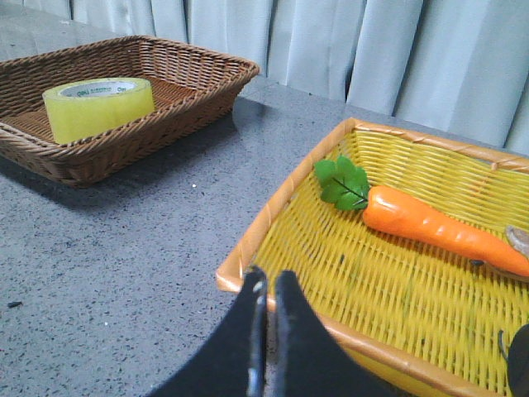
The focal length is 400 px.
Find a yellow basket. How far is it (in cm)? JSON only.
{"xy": [421, 316], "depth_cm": 30.0}
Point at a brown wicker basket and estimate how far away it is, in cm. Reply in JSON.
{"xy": [197, 82], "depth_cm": 62.3}
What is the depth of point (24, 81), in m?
0.511
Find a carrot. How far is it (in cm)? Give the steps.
Location: (393, 212)
Edges: (316, 170), (512, 273)
Apparent size = sqrt((512 - 316)^2 + (273 - 170)^2) = 221 px
True size ≈ 17.8 cm
Depth = focal length * true size / apparent size = 400 * 17.8 / 221 = 32.2 cm
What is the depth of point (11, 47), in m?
0.756
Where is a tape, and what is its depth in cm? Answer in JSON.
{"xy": [87, 107], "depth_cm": 39.9}
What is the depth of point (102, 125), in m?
0.407
